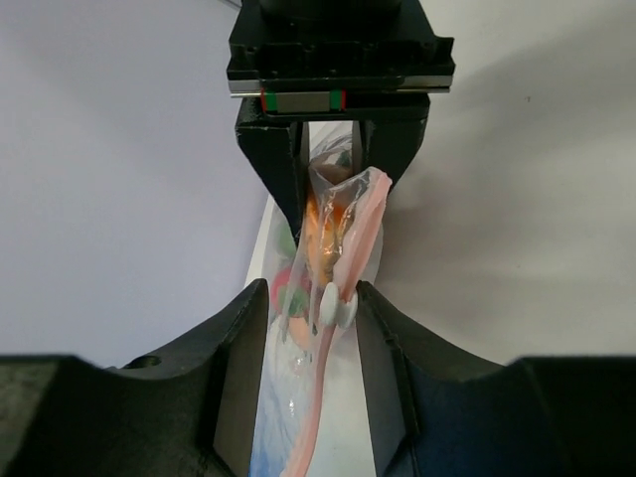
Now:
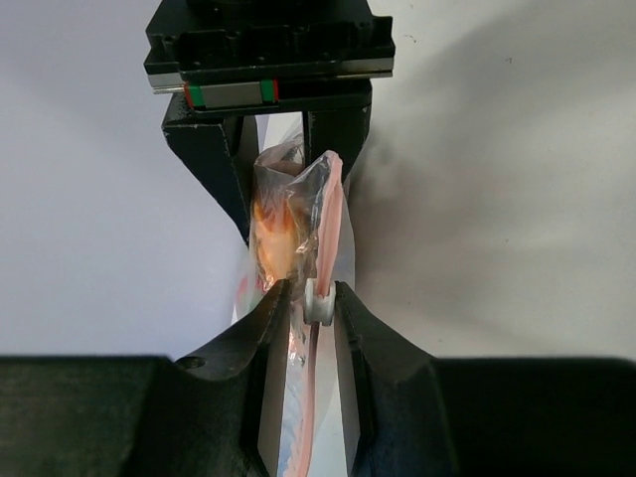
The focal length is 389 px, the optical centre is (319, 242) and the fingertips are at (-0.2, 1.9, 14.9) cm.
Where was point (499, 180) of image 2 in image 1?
[522, 202]
